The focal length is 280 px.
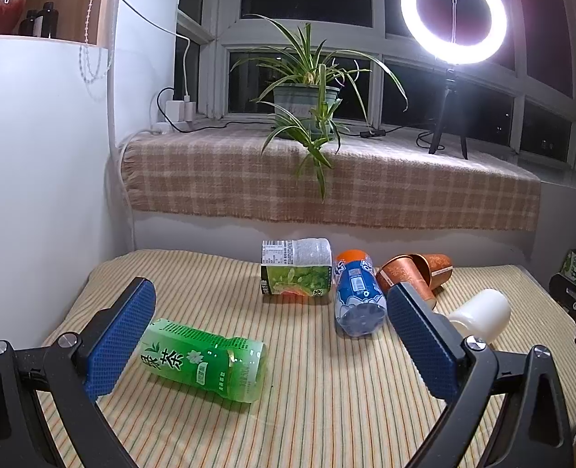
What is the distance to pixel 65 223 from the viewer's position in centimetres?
34.8

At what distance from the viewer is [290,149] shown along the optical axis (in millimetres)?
455

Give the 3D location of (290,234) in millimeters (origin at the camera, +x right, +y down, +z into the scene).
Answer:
(4, 2, 520)

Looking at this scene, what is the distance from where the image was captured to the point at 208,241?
53.0cm

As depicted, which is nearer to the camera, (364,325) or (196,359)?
(196,359)

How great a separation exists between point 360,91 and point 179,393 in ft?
4.073

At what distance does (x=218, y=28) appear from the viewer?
3.030ft

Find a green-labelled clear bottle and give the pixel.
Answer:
(297, 265)

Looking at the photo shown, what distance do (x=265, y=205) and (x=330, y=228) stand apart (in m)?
0.126

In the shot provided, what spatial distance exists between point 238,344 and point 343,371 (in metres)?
0.131

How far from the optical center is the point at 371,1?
0.871 metres

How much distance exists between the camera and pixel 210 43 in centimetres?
93.8

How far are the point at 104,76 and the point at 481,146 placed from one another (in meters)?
1.547

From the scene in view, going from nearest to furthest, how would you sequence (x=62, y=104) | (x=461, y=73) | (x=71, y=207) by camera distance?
(x=62, y=104)
(x=71, y=207)
(x=461, y=73)

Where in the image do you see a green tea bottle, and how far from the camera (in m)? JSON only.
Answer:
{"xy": [201, 359], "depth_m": 0.229}

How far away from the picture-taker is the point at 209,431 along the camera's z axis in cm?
20.9

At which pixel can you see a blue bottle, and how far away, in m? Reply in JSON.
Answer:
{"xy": [356, 295], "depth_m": 0.326}

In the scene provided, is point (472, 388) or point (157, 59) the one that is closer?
point (472, 388)

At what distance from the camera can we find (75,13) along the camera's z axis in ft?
0.951

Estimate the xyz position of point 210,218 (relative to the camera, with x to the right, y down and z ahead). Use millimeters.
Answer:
(-144, -28, 510)
